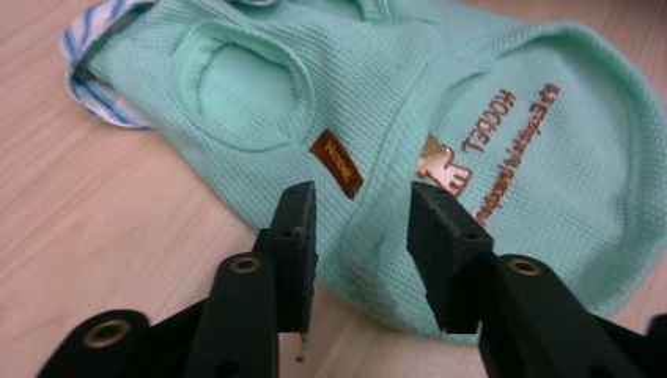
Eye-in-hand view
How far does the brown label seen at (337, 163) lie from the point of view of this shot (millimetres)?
Approximately 131 millimetres.
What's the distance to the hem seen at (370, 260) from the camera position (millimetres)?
112 millimetres, roughly.
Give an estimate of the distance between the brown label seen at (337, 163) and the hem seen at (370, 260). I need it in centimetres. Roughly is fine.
I'd say 4 centimetres.
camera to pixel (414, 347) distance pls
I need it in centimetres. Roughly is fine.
I'd estimate 13 centimetres.
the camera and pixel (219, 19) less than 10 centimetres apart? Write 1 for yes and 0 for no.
0
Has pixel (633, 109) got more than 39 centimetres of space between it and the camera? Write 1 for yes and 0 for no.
0
